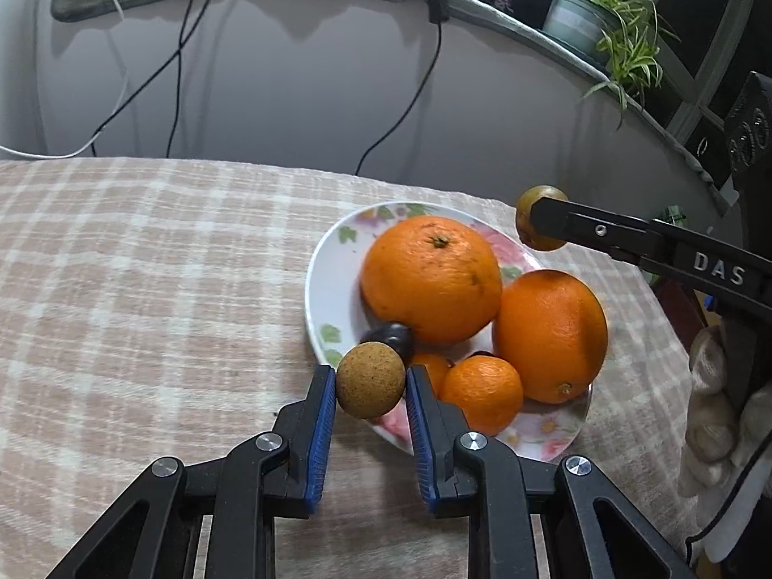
Question: Suppose someone pokes the plate at 542,429 so it slides left in the picture; does it go away from the centre or toward the centre of the frame?
Answer: Toward the centre.

Question: If the speckled brown fruit at 370,373 were nudged slightly to the right from the camera's view, would the speckled brown fruit at 370,373 and the tan round fruit at 527,233 end up closer together or further apart?
Answer: Closer together.

Question: To make the centring error on the plate at 542,429 worse, should the camera be rotated right or left?
Answer: Left.

Question: Does nudging the tan round fruit at 527,233 on its right side, as the camera sees it, move it farther or closer, relative to the speckled brown fruit at 370,373?
Answer: Closer.

Question: If a horizontal line sweeps up the photo from its bottom edge, which would it touch first, the speckled brown fruit at 370,373 or the tan round fruit at 527,233?
Answer: The speckled brown fruit.

